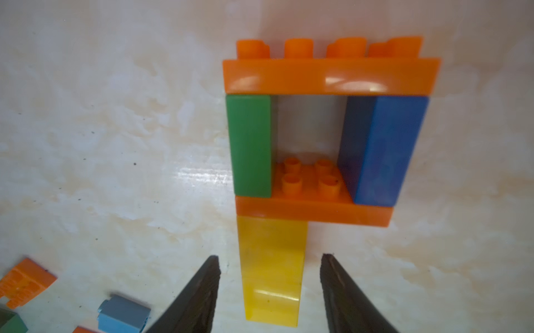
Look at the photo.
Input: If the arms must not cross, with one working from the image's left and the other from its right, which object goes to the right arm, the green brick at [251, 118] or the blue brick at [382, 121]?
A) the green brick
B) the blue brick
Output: B
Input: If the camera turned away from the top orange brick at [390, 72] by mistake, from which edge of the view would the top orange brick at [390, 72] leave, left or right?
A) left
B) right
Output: B
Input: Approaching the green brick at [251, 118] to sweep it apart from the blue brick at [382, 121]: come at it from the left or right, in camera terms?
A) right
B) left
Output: A
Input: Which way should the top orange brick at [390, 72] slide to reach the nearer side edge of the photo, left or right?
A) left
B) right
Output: B
